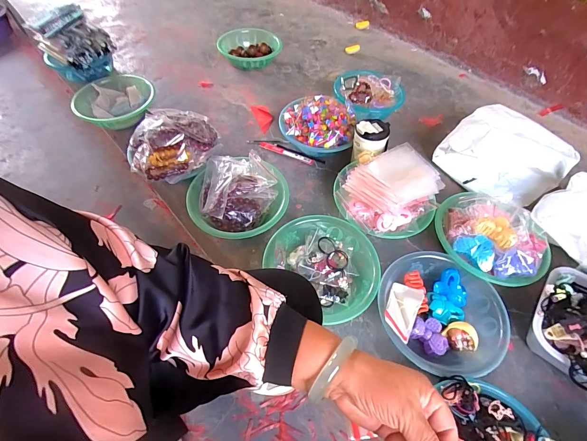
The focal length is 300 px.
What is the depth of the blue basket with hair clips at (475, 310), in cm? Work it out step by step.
Opposite edges: (379, 316), (508, 316)
Physical span ≈ 25.6 cm
Span in the image = 508 - 379 = 129 px
Distance = focal length * physical span / span in the image = 300 * 25.6 / 129 = 59.5 cm
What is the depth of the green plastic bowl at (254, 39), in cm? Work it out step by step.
Opposite edges: (216, 46), (282, 46)
Physical span ≈ 25.9 cm
Span in the image = 282 - 216 = 66 px
Distance = focal length * physical span / span in the image = 300 * 25.9 / 66 = 117.7 cm
